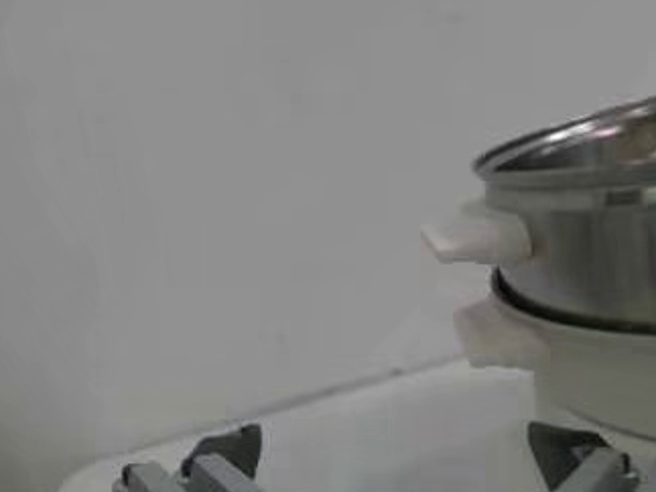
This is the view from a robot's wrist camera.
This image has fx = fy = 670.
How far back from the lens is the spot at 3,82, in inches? 24.6 inches
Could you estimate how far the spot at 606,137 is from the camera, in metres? 0.468 metres
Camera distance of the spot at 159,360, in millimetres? 675 millimetres
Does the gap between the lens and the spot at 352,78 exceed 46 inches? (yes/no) No
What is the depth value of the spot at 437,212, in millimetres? 657 millimetres
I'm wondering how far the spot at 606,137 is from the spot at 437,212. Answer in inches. 8.4 inches
